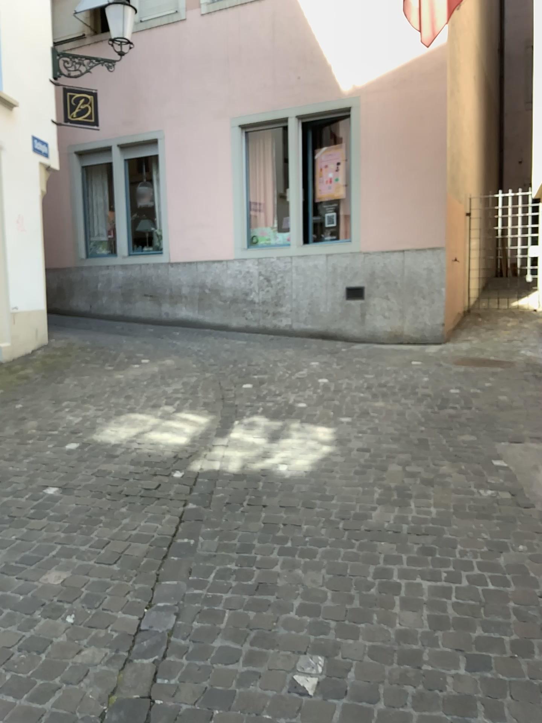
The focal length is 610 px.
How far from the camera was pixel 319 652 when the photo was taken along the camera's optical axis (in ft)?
6.82

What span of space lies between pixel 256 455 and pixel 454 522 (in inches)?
58.5

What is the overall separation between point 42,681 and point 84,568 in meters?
0.69

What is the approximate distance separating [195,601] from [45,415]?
3013 millimetres

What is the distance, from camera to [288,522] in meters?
3.06

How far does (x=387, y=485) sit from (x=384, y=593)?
3.57 ft

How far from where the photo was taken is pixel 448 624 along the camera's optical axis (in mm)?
2189

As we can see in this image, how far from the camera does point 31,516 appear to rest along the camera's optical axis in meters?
3.14

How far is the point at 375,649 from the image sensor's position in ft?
6.81

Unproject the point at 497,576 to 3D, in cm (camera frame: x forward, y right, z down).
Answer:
(248, 92, 89)

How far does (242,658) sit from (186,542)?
88cm

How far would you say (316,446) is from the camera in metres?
4.17

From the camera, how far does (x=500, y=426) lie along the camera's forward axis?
4469 millimetres

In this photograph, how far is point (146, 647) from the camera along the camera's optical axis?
215 cm

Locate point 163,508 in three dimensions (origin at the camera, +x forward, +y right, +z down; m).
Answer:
(3.25, -0.58, 0.80)

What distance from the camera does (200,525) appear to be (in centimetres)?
306

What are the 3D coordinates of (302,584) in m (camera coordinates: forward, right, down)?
(2.49, 0.12, 0.92)

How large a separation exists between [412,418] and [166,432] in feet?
6.19
